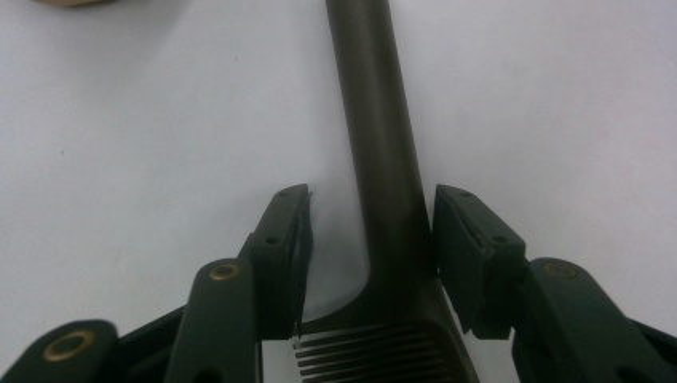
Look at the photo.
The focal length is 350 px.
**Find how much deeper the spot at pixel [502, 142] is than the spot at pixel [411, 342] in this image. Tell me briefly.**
0.8 inches, approximately.

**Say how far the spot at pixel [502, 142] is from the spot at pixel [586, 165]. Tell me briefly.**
About 1.2 inches, straight-line.

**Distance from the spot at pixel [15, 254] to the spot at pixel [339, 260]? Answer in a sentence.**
That's roughly 3.9 inches.

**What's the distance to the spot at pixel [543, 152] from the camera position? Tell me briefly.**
About 4.6 inches.

